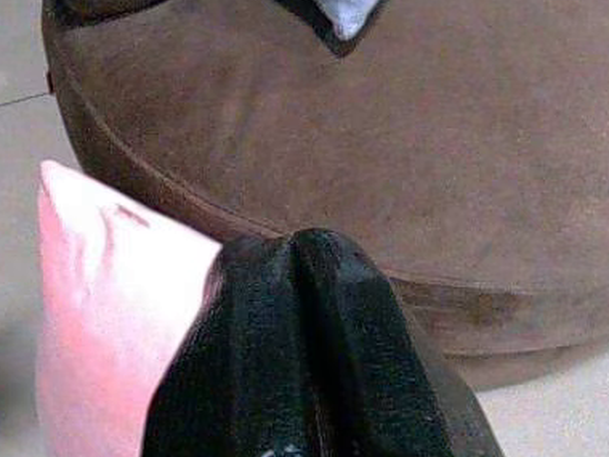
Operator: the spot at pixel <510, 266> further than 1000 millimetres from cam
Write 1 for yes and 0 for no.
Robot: 0
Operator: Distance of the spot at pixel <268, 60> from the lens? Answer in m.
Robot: 0.475 metres or so.
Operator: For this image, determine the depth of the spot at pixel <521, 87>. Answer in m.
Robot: Close to 0.474 metres.
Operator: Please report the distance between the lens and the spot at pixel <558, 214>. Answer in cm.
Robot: Roughly 44.9 centimetres.
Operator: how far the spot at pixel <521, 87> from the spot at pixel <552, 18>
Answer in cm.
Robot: Around 8.2 centimetres.
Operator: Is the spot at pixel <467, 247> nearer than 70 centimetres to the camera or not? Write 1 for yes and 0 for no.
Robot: 1
